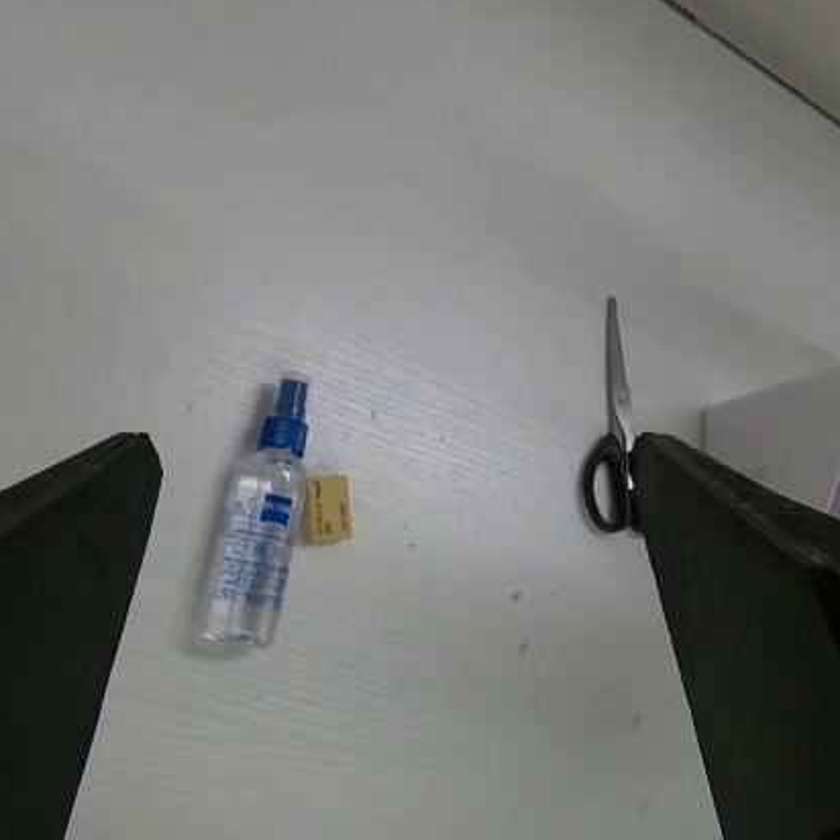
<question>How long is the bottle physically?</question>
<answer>About 0.128 m, I think.</answer>
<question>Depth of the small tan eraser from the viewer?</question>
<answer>It's roughly 0.398 m from the lens.</answer>
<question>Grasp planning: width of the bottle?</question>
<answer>Close to 0.035 m.</answer>
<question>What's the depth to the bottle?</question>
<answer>Looks like 0.354 m.</answer>
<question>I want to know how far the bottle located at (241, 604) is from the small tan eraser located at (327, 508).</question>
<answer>Best guess: 0.065 m.</answer>
